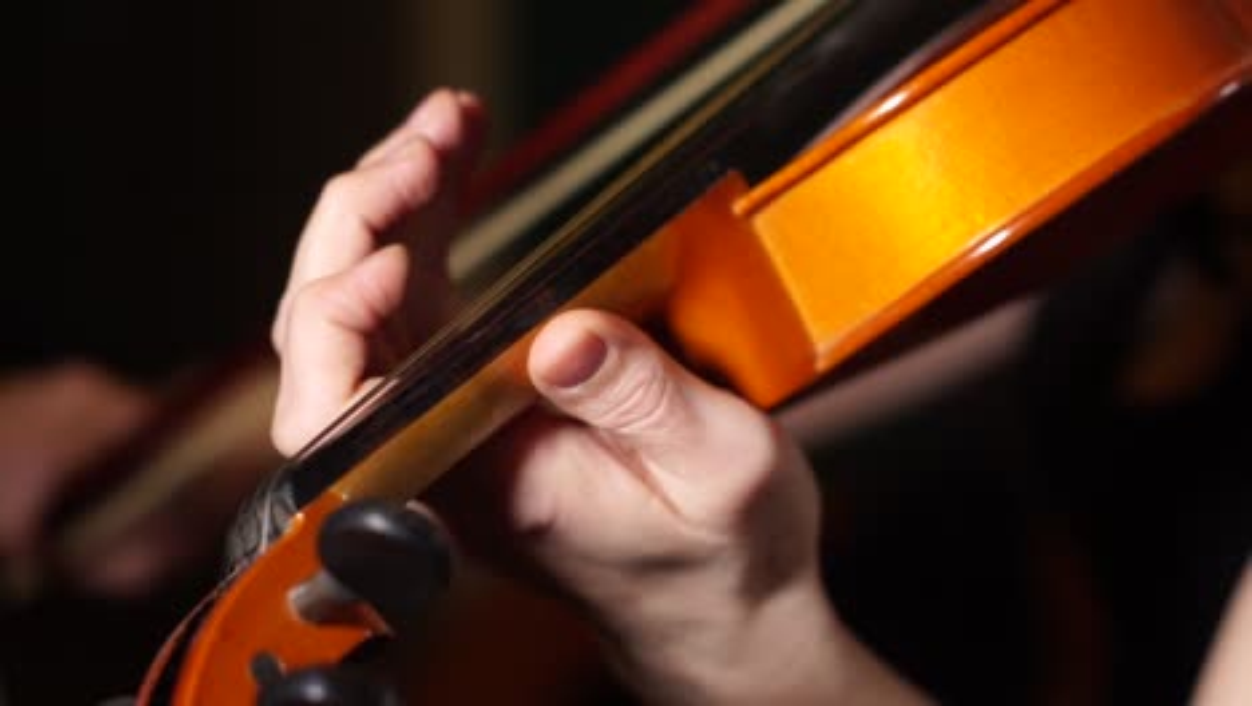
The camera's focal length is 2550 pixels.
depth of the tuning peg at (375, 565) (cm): 51
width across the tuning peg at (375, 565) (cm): 3
